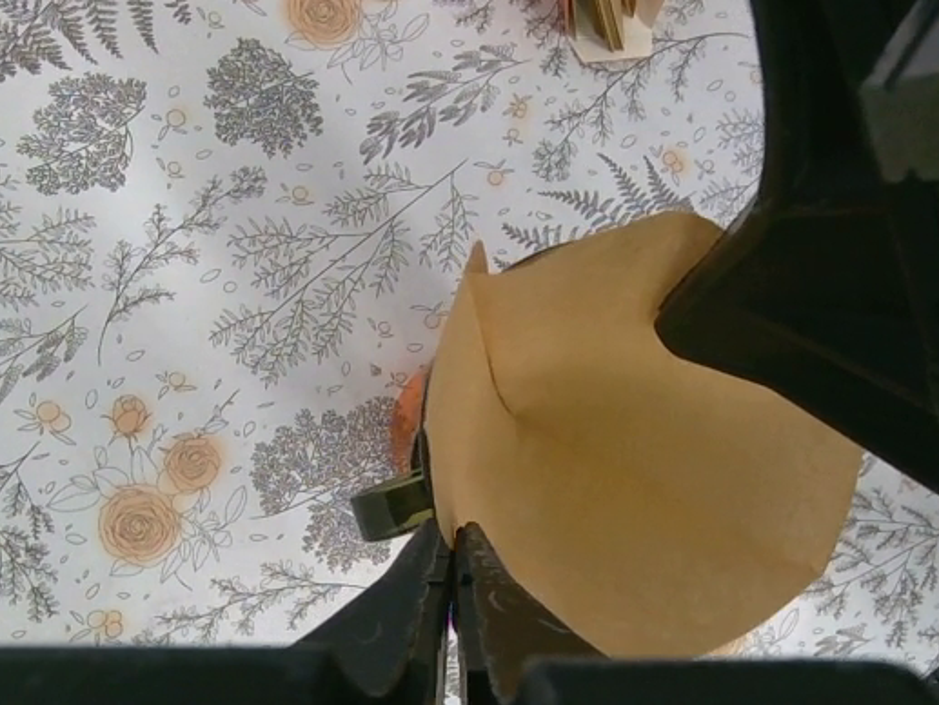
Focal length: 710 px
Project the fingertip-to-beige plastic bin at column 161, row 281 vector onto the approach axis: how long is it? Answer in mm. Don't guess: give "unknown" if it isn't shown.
unknown

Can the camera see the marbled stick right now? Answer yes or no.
No.

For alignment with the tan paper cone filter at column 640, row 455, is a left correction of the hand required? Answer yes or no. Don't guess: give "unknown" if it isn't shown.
No.

